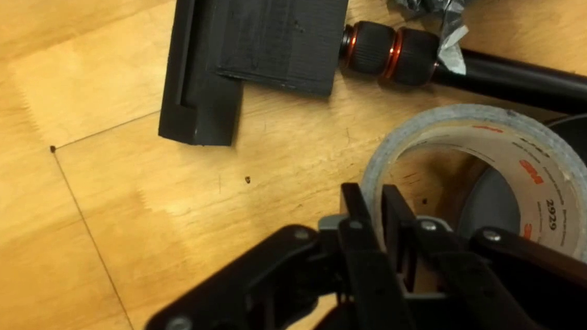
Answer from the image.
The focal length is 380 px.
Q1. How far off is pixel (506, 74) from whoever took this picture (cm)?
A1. 25

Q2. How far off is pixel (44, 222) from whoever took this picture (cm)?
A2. 33

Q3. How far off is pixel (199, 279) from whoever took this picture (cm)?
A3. 33

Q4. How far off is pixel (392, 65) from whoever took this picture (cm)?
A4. 25

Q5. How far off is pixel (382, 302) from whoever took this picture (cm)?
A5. 8

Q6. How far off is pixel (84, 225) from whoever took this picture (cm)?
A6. 33

